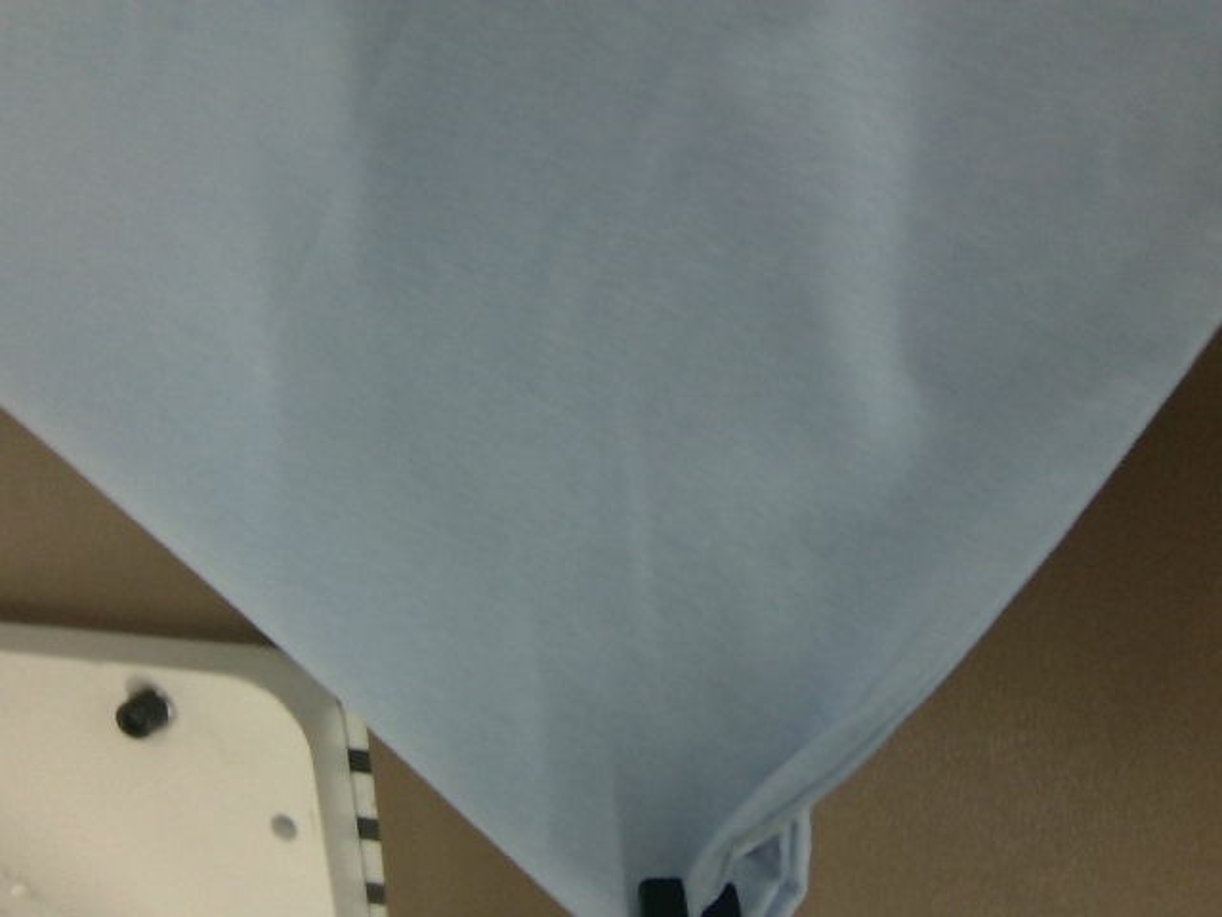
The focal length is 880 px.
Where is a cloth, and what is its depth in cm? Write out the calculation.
Location: (611, 383)
Edge pixels: (65, 458), (1119, 458)
Apparent span = 1119 − 65 = 1054 px
Physical span ≈ 21.4 cm
Distance = focal length × physical span / apparent span = 880 × 21.4 / 1054 = 17.9 cm
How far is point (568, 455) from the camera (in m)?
0.176
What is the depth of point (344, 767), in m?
0.215
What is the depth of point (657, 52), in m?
0.162
